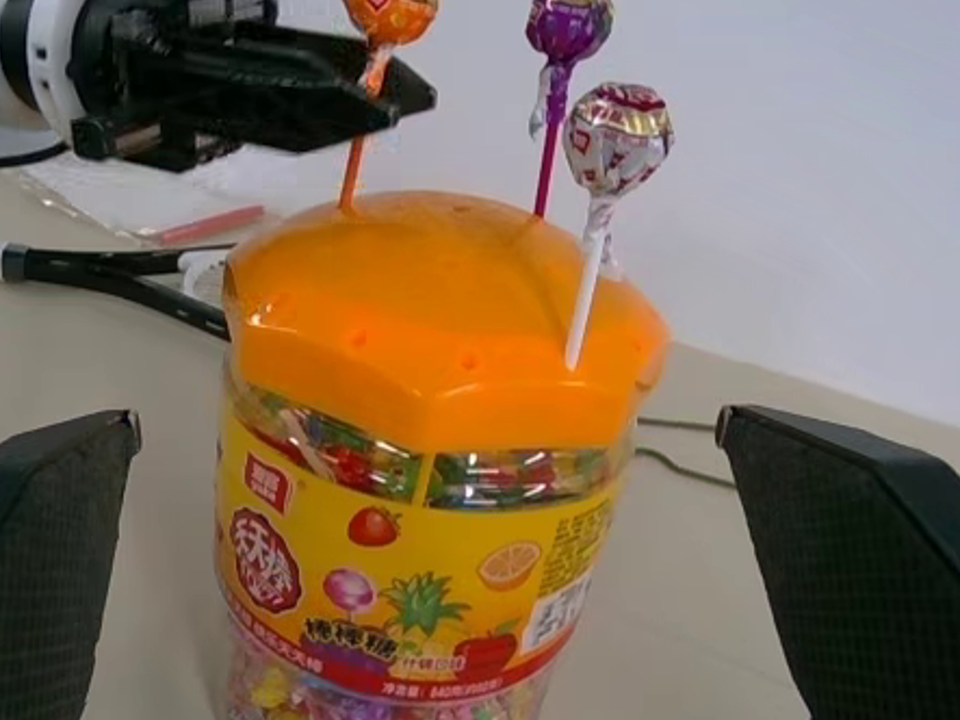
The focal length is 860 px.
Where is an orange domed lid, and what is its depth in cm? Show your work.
Location: (408, 315)
Edges: (230, 322), (662, 322)
Apparent size = 662 - 230 = 432 px
Real size ≈ 12.2 cm
Depth = focal length * real size / apparent size = 860 * 12.2 / 432 = 24.3 cm
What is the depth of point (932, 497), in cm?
7.1
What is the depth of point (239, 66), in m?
0.247
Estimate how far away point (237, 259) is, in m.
0.266
